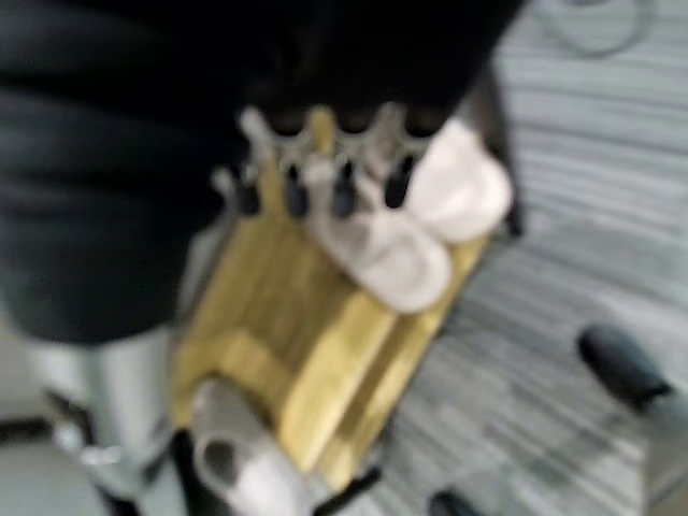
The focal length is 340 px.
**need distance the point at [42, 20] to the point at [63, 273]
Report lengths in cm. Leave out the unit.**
5.1

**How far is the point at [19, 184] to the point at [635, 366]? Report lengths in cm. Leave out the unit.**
62.1

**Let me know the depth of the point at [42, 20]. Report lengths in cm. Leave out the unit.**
6.1

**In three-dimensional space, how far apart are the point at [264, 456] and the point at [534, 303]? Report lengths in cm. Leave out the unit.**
48.4

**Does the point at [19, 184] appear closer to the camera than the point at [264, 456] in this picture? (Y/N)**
Y

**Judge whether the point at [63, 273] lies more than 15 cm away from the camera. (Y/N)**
N

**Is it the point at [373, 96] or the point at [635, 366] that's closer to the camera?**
point at [373, 96]

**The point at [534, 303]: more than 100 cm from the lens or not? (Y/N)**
N

